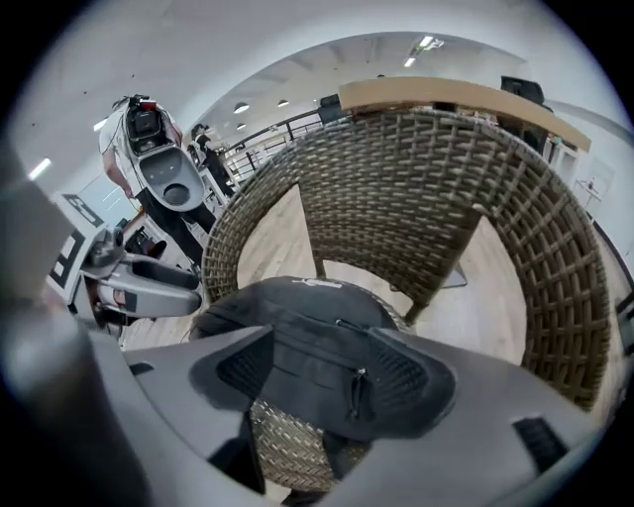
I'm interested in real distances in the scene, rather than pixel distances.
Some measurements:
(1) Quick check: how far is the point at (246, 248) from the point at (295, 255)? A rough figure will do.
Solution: approx. 2ft
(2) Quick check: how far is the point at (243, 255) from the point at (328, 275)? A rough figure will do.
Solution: approx. 3ft
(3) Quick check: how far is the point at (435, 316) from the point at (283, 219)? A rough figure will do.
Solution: approx. 5ft
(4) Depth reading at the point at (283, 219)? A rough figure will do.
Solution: approx. 5ft
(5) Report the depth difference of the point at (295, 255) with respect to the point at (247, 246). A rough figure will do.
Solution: approx. -1ft
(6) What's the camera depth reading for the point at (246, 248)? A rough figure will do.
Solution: approx. 4ft
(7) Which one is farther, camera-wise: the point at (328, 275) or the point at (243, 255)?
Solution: the point at (243, 255)
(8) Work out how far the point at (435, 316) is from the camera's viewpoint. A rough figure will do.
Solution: approx. 2ft
